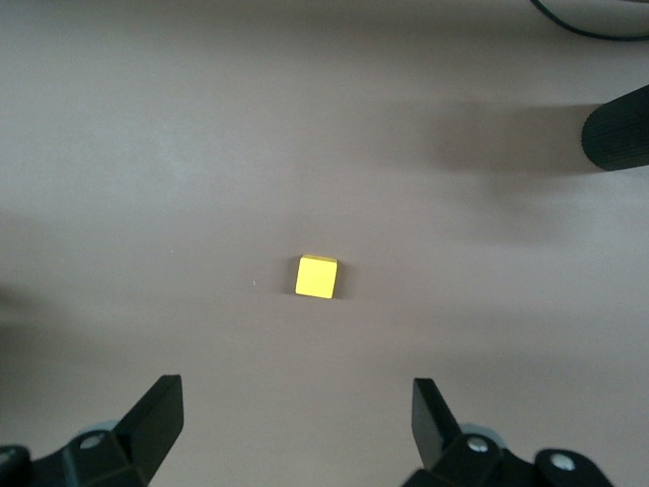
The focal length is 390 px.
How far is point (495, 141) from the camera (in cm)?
55.7
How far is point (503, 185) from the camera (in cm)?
56.1
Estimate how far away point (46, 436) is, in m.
0.60
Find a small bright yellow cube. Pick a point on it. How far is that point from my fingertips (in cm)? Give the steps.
Where the fingertips would meet: at (301, 388), depth ≈ 16.4 cm
Small bright yellow cube: at (316, 273), depth ≈ 52.8 cm
Ahead = object depth − fingertip depth = 52.8 − 16.4 = 36.4 cm
Right of the fingertips ≈ -0.3 cm
Down from the fingertips ≈ -2.2 cm
Distance = √(ahead² + right² + down²) = √(36.4² + (-0.3)² + (-2.2)²) = 36.5 cm
